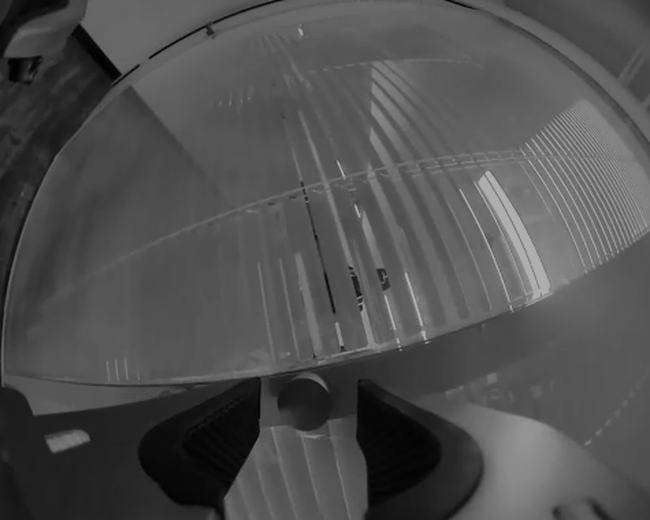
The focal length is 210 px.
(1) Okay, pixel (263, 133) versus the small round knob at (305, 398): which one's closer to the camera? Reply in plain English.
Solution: Measured from the camera, the closer of pixel (263, 133) and the small round knob at (305, 398) is the small round knob at (305, 398).
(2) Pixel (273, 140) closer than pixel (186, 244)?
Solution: no
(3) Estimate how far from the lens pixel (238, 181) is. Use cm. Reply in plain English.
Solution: In this image, the depth of pixel (238, 181) is roughly 20.5 centimeters.
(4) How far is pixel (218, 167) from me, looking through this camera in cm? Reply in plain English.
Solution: Along the camera's viewing axis, pixel (218, 167) is 22.0 centimeters out.
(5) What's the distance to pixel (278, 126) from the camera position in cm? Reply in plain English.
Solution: The camera depth at pixel (278, 126) is 23.1 centimeters.
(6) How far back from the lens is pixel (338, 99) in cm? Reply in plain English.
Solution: From the lens, pixel (338, 99) is about 23.9 centimeters away.
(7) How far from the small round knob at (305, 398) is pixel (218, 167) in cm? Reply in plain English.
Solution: A straight line from pixel (218, 167) to the small round knob at (305, 398) would be 25.1 centimeters long.
